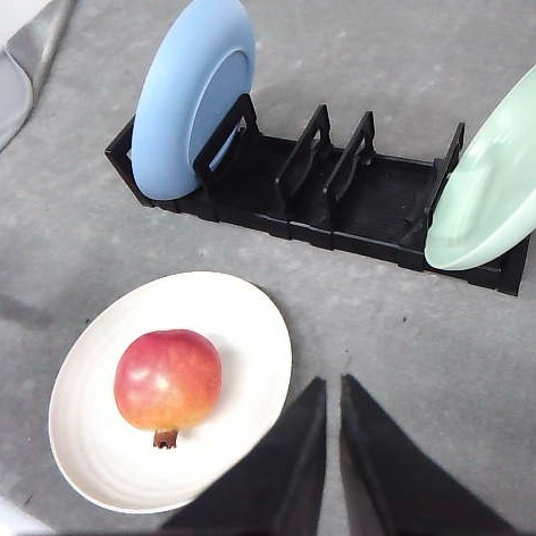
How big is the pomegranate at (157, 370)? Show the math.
True span ~ 7.7 cm
Endpoints: (131, 344), (205, 418)
Apparent span = sqrt((205 - 131)**2 + (418 - 344)**2) = 105 px
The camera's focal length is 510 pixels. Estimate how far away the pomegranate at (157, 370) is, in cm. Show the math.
Distance from the camera = focal length * true span / apparent span = 510 * 7.7 / 105 = 37.4 cm
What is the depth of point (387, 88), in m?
0.611
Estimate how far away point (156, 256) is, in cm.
52.4
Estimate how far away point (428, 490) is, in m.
0.075
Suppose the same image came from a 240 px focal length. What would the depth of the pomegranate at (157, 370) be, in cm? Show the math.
Distance from the camera = focal length * true span / apparent span = 240 * 7.7 / 105 = 17.6 cm
